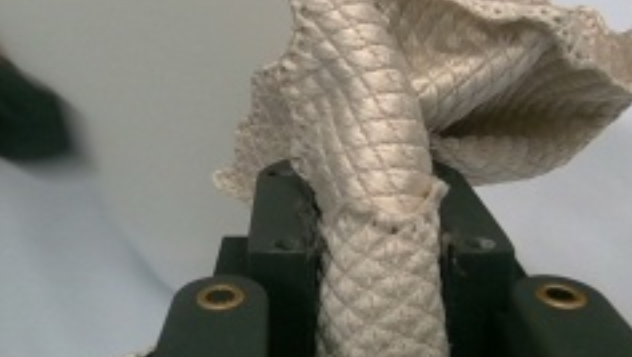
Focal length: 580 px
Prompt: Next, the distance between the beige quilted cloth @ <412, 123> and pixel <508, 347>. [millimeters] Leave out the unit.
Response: 34

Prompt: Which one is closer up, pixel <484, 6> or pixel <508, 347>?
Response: pixel <508, 347>

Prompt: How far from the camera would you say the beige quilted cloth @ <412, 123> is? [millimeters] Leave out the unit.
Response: 86

